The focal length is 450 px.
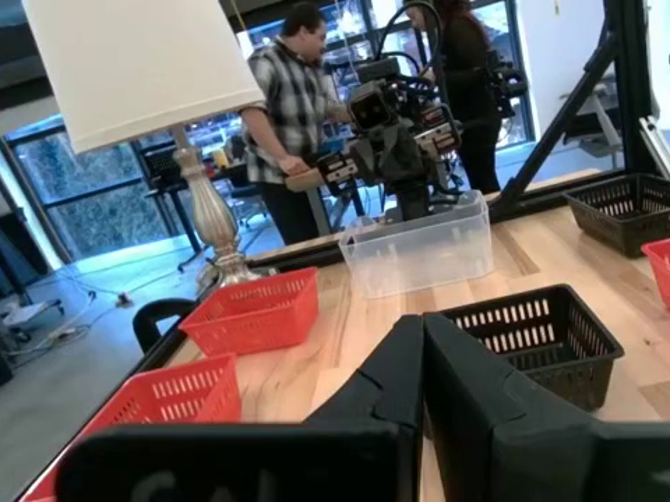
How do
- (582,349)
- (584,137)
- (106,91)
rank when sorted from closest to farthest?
(582,349) < (106,91) < (584,137)

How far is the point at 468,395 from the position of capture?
6.5 centimetres

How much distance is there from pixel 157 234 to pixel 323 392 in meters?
5.05

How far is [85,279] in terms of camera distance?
5000mm

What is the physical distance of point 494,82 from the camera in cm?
206.2

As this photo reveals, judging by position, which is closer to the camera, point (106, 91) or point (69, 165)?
point (106, 91)

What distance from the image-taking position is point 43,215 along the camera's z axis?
16.519 ft

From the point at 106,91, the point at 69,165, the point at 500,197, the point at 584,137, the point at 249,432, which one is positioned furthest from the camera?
the point at 69,165

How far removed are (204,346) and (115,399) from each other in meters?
0.14

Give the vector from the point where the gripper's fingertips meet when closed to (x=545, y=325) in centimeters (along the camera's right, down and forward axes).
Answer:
(16.5, 4.6, 27.4)

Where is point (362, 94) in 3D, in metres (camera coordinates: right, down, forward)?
(0.035, -0.196, 0.564)

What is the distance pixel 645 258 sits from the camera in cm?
48.5

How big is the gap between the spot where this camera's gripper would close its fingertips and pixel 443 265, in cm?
49.3

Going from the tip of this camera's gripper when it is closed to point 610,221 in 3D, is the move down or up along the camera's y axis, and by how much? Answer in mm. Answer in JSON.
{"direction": "up", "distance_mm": 56}

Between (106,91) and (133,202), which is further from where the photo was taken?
(133,202)

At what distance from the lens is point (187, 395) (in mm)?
462

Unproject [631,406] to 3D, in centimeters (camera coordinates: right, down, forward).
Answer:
(21.4, 11.2, 30.4)

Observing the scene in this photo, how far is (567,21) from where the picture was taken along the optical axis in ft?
12.73

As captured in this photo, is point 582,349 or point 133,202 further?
point 133,202

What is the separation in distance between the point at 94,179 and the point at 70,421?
3.12 meters

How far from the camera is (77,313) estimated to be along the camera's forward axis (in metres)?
4.24

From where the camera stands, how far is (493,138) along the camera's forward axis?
2.16m

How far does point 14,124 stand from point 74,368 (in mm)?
3012

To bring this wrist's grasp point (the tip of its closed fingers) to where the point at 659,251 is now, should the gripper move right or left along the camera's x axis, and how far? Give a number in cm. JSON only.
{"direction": "right", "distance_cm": 27.5}

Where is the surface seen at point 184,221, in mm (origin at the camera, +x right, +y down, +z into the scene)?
(-1581, -318, 4975)

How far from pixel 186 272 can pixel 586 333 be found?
173.71 inches

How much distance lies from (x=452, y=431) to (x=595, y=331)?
30.6 cm
